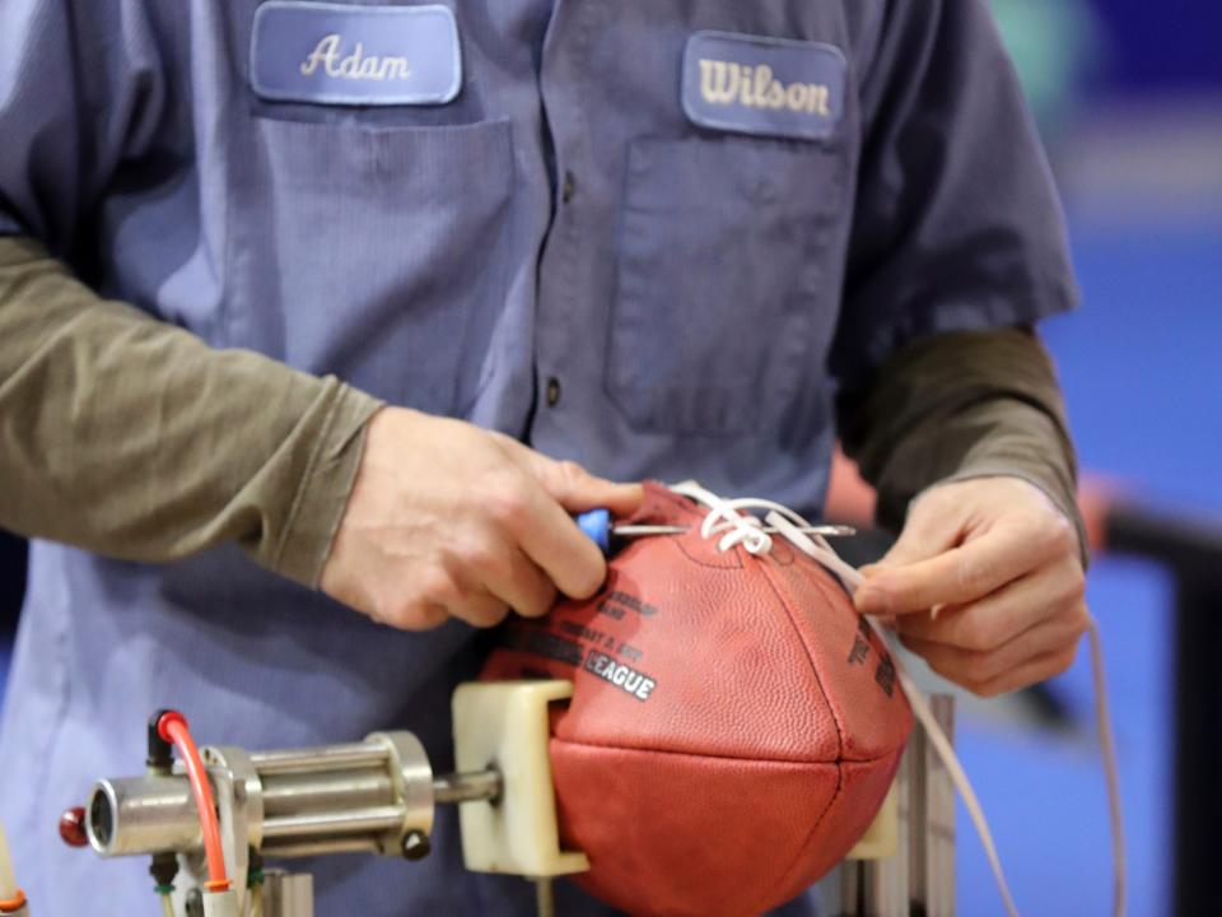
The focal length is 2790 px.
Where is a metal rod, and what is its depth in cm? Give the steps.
Pixel: (335, 823)
Opposite edges: (264, 829), (402, 818)
Size in the image = sqrt((402 - 264)^2 + (829 - 818)^2) = 138 px
Real size ≈ 5.6 cm
Distance from the camera = focal length * real size / size in the image = 2790 * 5.6 / 138 = 113.2 cm
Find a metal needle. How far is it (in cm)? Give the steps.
Pixel: (682, 530)
Opposite edges: (611, 530), (856, 530)
Size in the image = 856 - 611 = 245 px
Real size ≈ 10.5 cm
Distance from the camera = focal length * real size / size in the image = 2790 * 10.5 / 245 = 119.6 cm
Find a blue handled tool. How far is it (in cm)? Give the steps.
Pixel: (609, 529)
Opposite edges: (578, 526), (856, 531)
Size in the image = sqrt((856 - 578)^2 + (531 - 526)^2) = 278 px
Real size ≈ 11.8 cm
Distance from the camera = focal length * real size / size in the image = 2790 * 11.8 / 278 = 118.4 cm
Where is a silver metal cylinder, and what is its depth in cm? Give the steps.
Pixel: (280, 801)
Opposite edges: (85, 820), (490, 782)
Size in the image = sqrt((490 - 85)^2 + (820 - 782)^2) = 407 px
Real size ≈ 16.1 cm
Distance from the camera = focal length * real size / size in the image = 2790 * 16.1 / 407 = 110.4 cm
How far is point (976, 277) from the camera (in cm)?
145.0
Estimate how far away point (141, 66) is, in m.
1.225
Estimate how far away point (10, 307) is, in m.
1.205
